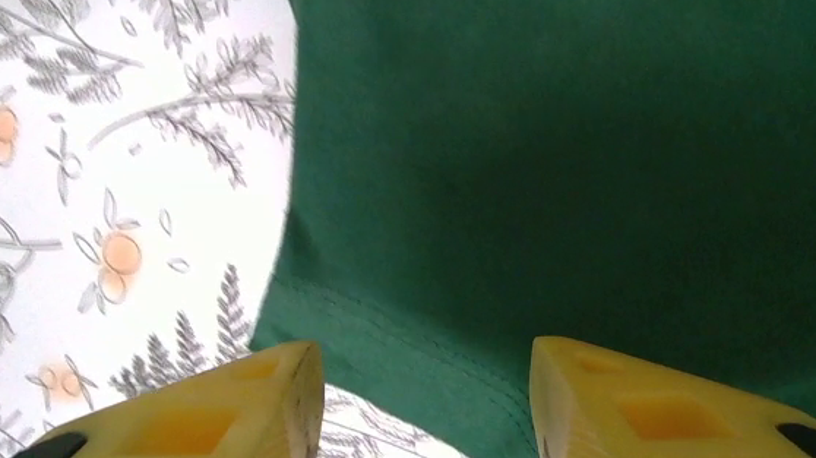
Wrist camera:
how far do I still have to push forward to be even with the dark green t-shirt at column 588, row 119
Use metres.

Approximately 0.020 m.

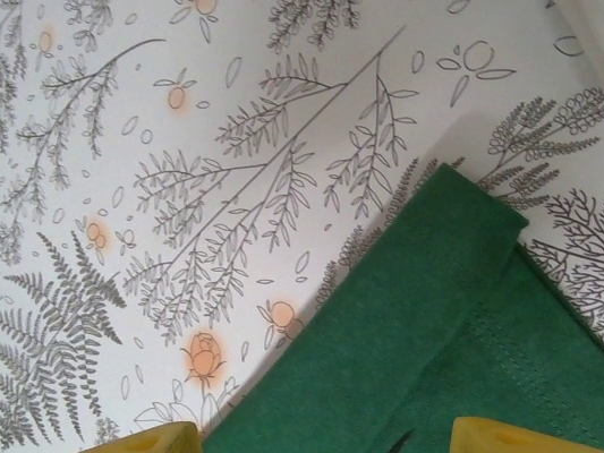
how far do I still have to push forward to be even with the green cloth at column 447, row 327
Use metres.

Approximately 0.043 m.

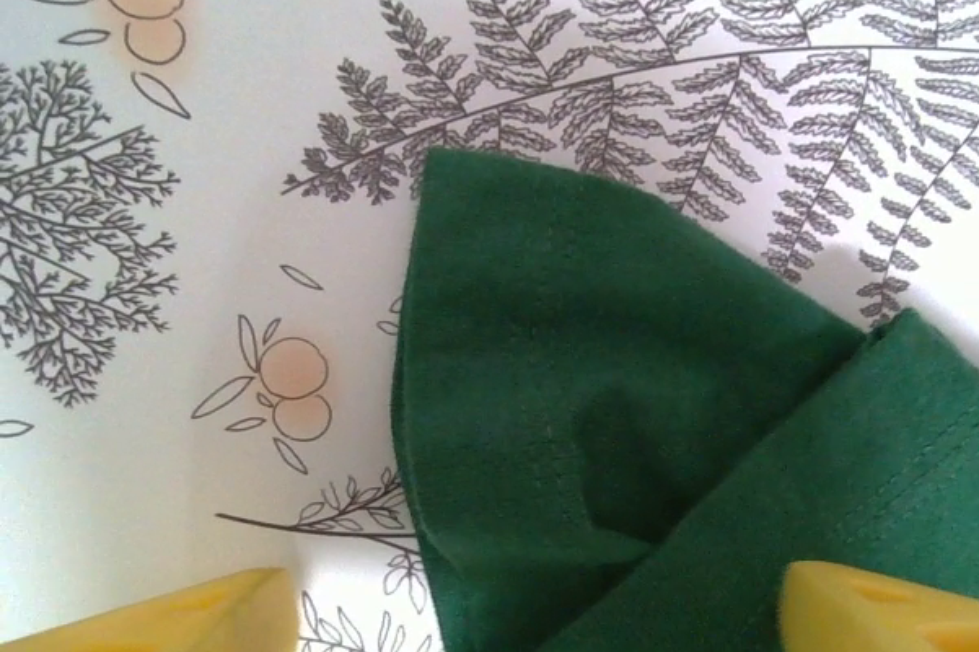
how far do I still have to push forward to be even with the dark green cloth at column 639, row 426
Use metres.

Approximately 0.019 m.

